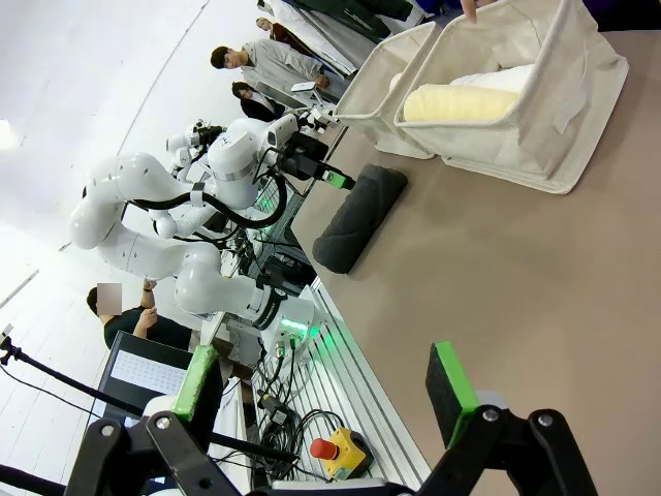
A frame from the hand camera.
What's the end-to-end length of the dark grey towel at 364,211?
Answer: approximately 20.9 cm
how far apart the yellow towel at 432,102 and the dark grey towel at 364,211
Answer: approximately 25.3 cm
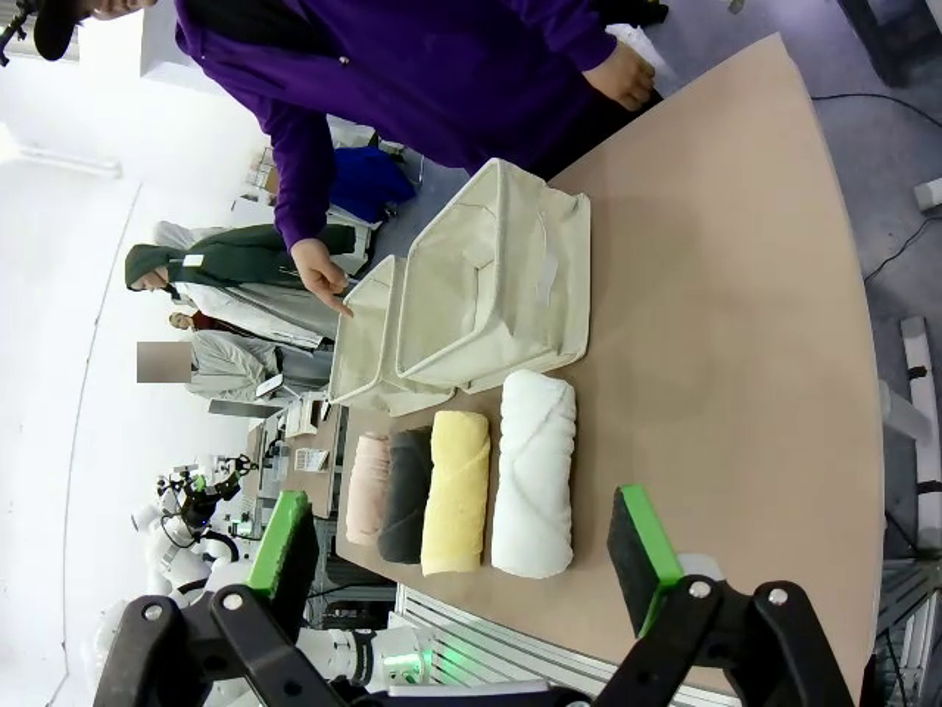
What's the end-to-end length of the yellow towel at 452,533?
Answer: approximately 20.9 cm
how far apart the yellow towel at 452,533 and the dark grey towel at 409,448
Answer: approximately 19.3 cm
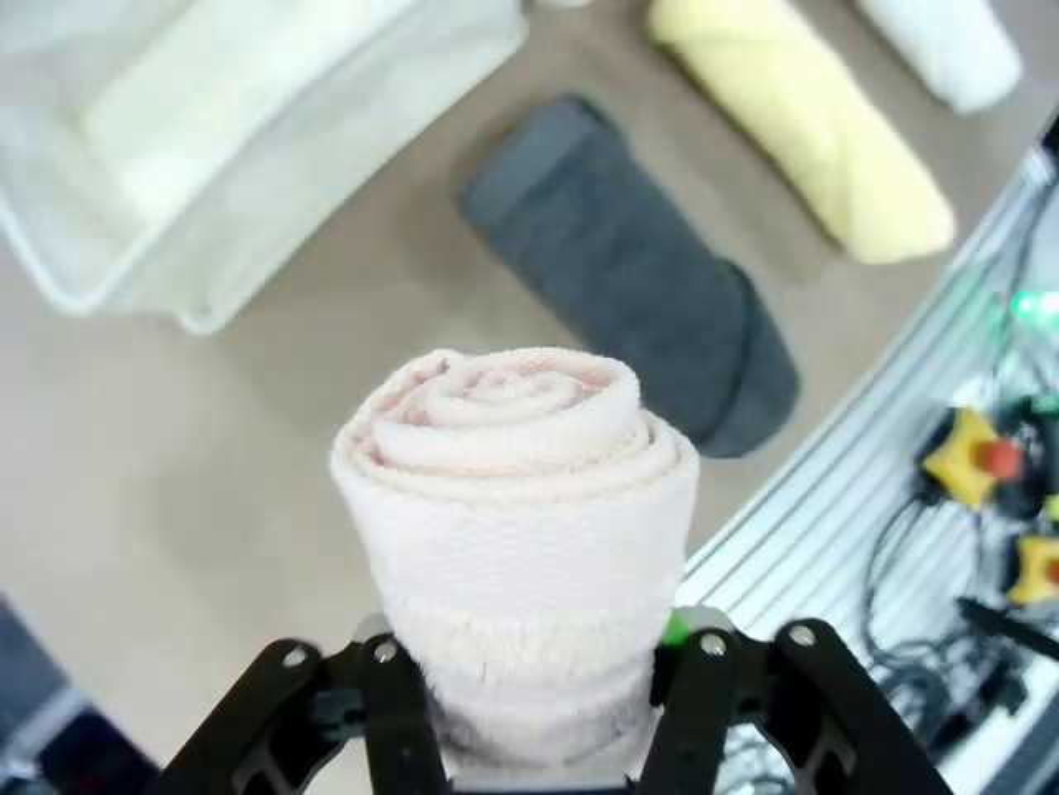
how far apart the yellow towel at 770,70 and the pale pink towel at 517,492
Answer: approximately 31.6 cm
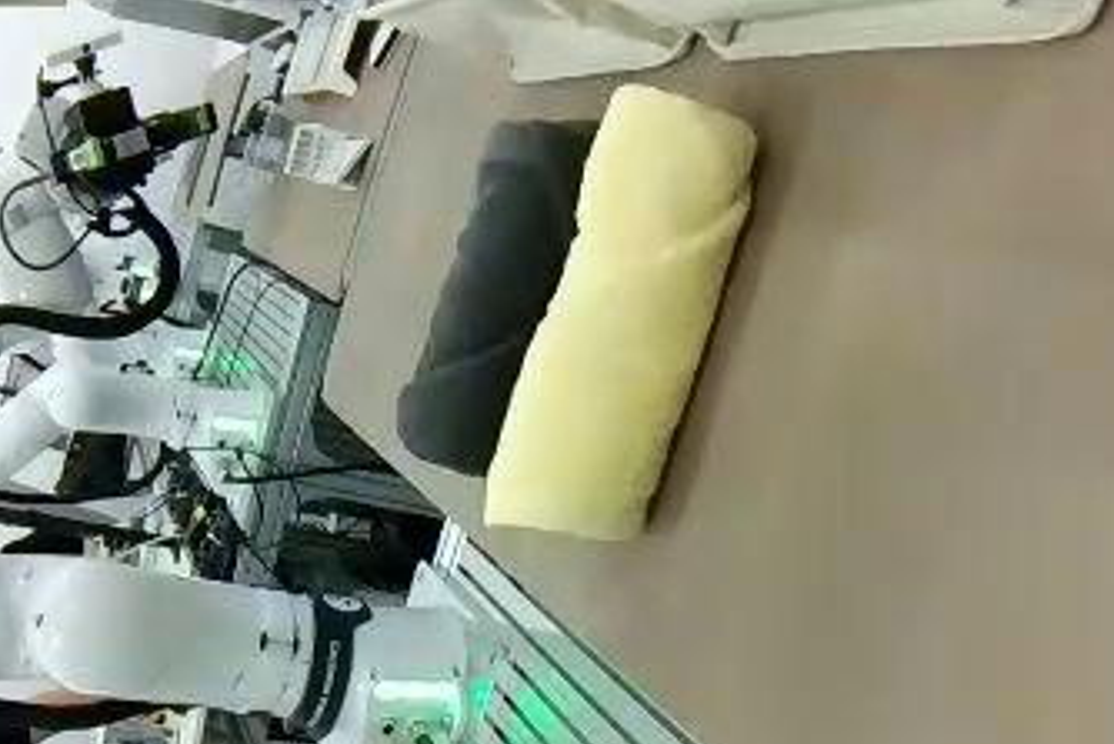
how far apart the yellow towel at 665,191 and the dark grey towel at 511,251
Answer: approximately 16.1 cm
